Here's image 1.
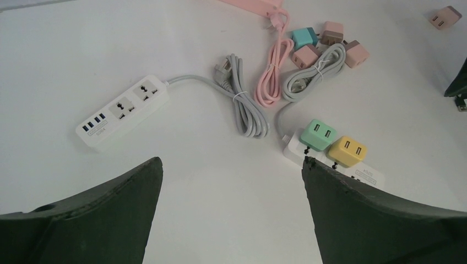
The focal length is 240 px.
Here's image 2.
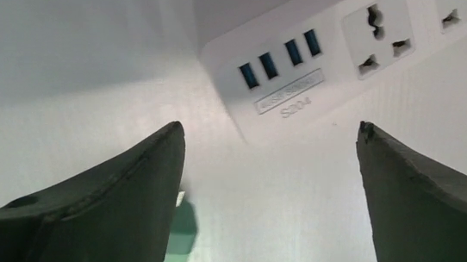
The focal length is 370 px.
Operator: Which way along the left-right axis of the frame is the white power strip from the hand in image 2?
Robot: Right
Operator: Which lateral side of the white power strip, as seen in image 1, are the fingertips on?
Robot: Right
